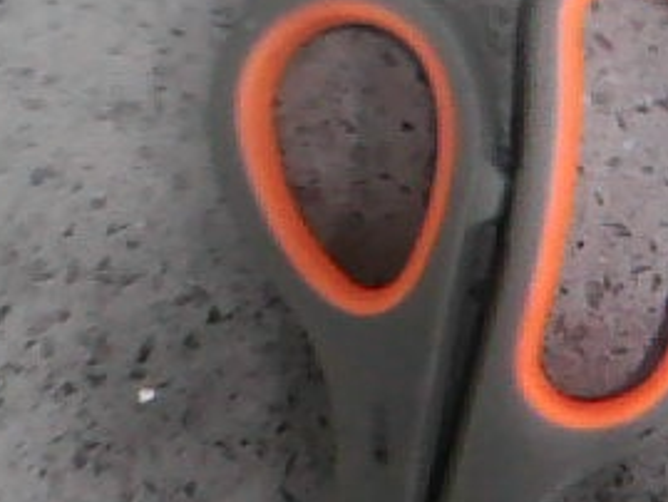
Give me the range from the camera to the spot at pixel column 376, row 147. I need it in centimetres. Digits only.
18.2
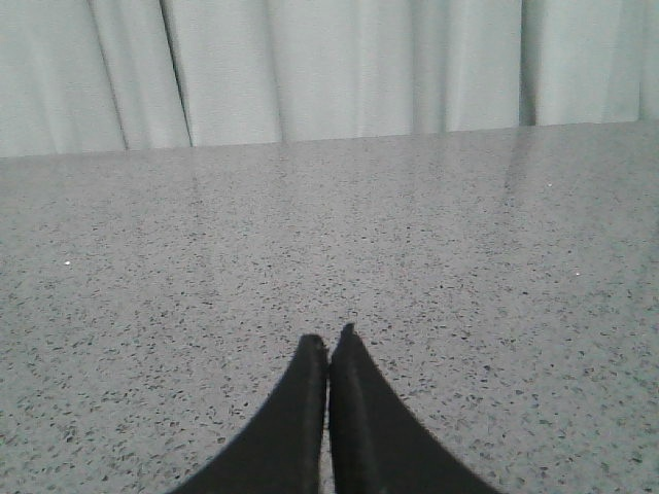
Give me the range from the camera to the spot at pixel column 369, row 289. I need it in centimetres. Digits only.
29.6
